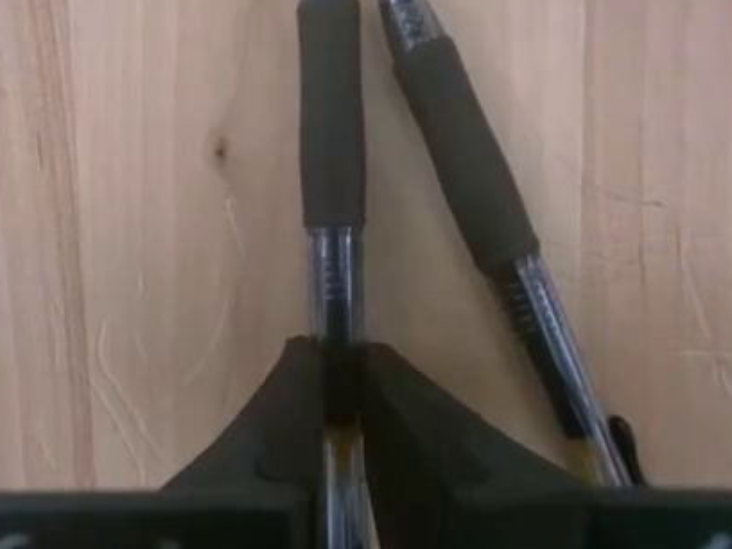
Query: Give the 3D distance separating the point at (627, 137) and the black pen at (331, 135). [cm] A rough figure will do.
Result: It's about 4 centimetres.
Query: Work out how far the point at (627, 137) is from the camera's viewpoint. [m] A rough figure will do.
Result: 0.09 metres from the camera.
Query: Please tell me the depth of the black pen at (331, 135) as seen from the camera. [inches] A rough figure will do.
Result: It's about 3 inches away.
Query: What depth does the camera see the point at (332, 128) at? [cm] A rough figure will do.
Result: Depth: 8 centimetres.
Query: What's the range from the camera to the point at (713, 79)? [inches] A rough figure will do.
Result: It's roughly 3 inches from the lens.
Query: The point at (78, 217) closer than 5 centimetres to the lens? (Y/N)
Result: N
